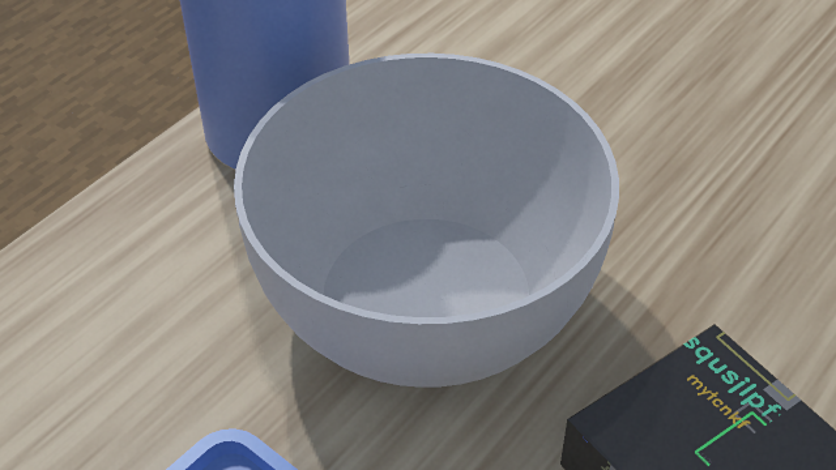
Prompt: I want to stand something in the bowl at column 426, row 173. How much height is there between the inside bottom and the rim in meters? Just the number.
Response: 0.065

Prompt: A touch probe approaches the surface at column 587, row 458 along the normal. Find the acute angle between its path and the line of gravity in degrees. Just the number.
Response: 90

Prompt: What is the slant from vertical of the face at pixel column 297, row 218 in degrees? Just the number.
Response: 28

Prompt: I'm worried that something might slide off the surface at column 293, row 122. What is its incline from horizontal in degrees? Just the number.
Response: 87

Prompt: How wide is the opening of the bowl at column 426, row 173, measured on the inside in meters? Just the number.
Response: 0.129

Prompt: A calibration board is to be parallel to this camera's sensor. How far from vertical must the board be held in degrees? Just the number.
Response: 47

